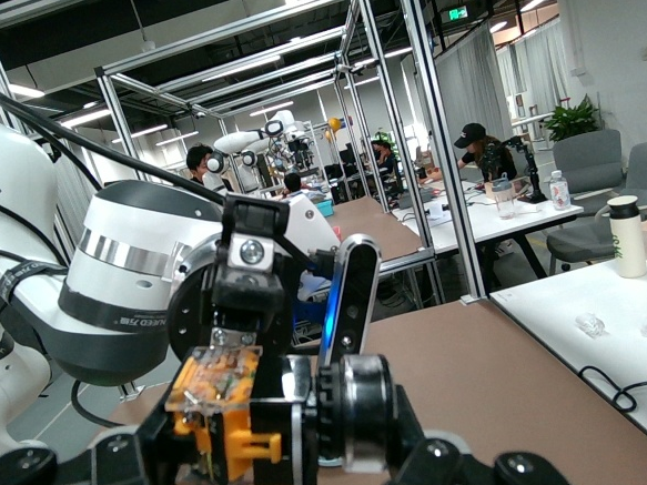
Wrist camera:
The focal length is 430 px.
### What depth does the camera see the surface at (485, 440) at? Roughly is fine.
Around 0.76 m.

### Depth-wise, the surface at (122, 457) or the surface at (575, 214): which comes first?
The surface at (122, 457).

### Is the separation between the surface at (43, 270) and the camera under 0.69 m? Yes or no?
Yes.

### Does the surface at (34, 360) fall at a range of less than 1 m from the camera? Yes or no?
Yes.

### Distance of the surface at (122, 457) relative to the surface at (575, 214)? Roughly is fine.
Around 2.28 m.

### Distance between the surface at (43, 270) and the surface at (485, 440) please
Roughly is fine.
Around 0.74 m.

